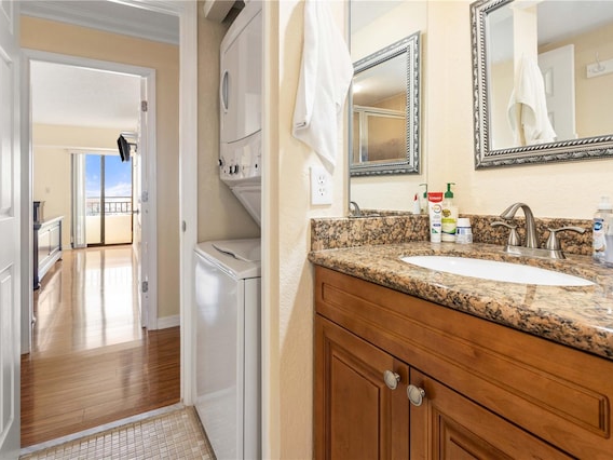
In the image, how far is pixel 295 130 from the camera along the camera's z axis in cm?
108

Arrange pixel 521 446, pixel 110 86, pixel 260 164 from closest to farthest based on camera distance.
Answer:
pixel 521 446
pixel 260 164
pixel 110 86

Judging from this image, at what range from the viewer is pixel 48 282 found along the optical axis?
182 inches

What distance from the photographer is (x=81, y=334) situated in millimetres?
2895

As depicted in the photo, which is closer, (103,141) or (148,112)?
(148,112)

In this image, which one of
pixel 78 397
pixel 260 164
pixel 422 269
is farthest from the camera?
pixel 78 397

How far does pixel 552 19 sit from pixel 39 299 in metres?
4.69

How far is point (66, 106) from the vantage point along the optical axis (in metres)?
5.63

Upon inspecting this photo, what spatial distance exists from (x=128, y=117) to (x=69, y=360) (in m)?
5.08

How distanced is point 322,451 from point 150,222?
2.45 m

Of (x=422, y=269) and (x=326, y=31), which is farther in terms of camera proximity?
(x=326, y=31)

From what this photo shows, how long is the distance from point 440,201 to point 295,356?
77cm

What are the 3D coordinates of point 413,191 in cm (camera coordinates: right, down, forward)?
(44, -16, 148)

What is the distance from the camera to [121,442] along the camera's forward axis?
1647mm

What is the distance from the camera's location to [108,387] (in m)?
2.12

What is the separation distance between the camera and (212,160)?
1959mm

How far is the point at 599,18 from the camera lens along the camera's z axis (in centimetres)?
102

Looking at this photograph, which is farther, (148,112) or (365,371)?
(148,112)

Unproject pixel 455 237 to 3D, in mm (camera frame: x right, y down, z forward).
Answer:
(552, 26, 1339)

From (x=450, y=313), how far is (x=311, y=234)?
1.75 ft

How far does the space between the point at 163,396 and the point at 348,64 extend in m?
1.95

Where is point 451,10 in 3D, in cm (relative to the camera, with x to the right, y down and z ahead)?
(58, -88, 146)

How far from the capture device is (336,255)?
105 centimetres
